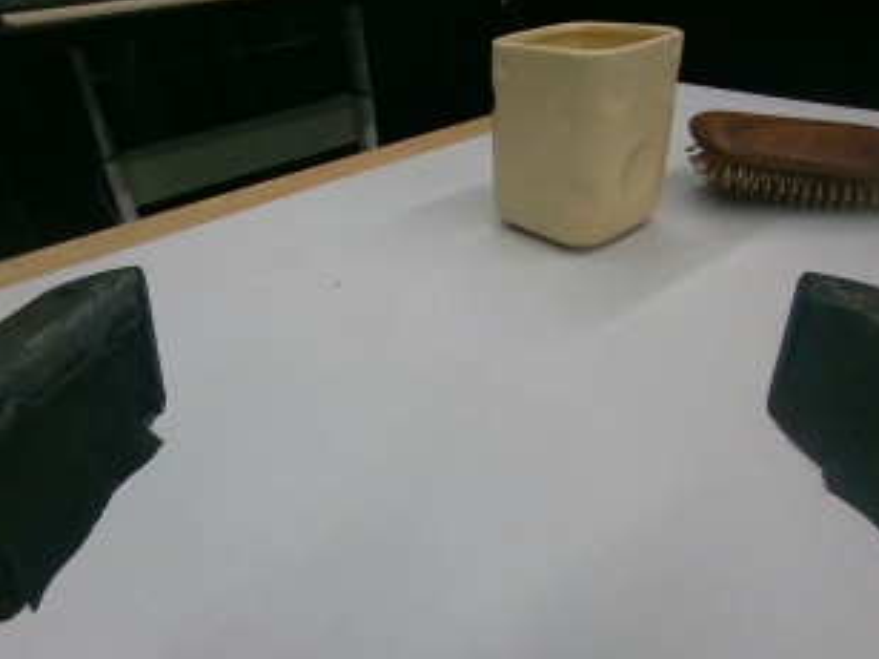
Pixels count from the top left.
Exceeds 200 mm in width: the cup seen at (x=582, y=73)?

no

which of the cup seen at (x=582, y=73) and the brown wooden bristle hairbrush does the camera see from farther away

The brown wooden bristle hairbrush is further away.

